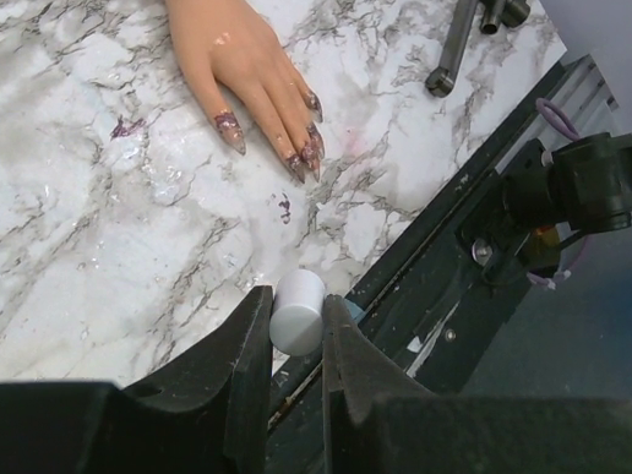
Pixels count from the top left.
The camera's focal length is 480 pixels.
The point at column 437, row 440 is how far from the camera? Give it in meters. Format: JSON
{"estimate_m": 0.032}
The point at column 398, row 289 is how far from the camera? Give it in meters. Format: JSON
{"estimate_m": 0.446}
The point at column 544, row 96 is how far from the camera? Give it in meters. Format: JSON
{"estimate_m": 0.627}
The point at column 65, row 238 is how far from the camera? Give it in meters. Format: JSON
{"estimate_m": 0.308}
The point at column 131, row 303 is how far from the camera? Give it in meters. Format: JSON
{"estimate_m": 0.322}
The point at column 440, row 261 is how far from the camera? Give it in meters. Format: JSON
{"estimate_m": 0.478}
